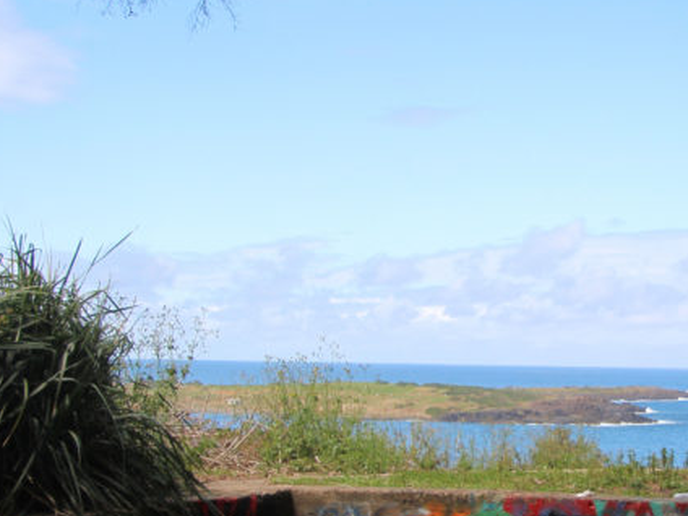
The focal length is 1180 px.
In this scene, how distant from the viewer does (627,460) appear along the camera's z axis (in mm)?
9415

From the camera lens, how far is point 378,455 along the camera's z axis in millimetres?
10413

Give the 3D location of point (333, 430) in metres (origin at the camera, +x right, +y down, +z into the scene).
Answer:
(-0.09, 1.57, 10.78)

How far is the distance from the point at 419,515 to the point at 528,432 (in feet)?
12.5

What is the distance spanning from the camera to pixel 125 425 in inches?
277

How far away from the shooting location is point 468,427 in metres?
11.4

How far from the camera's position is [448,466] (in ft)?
33.4

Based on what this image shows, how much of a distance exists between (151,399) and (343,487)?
4.53 feet

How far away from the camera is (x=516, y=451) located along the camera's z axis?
1043 cm

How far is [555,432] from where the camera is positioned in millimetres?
10884

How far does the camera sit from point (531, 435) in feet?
36.1

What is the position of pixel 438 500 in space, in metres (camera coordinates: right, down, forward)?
(0.60, 1.55, 7.47)

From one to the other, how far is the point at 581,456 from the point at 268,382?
336cm

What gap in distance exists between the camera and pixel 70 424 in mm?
6761

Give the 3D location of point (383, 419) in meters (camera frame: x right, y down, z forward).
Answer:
(0.40, 1.61, 11.77)
